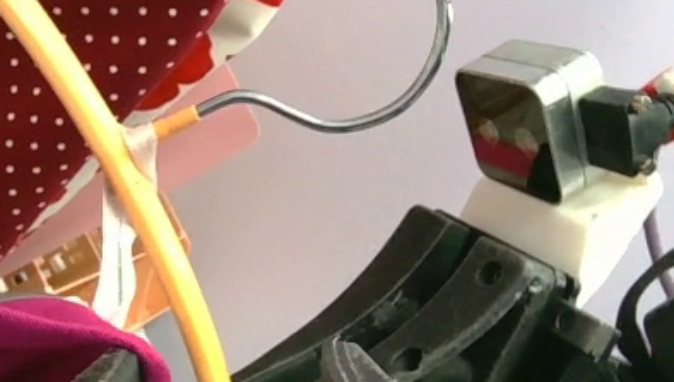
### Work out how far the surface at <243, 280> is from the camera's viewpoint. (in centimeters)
82.2 centimeters

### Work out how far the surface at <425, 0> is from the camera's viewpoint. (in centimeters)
74.9 centimeters

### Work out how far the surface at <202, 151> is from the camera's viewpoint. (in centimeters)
52.1 centimeters

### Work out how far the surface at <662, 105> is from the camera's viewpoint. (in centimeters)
21.8 centimeters

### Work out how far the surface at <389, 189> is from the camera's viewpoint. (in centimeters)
76.9 centimeters

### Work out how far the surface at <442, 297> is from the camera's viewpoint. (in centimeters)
21.1 centimeters

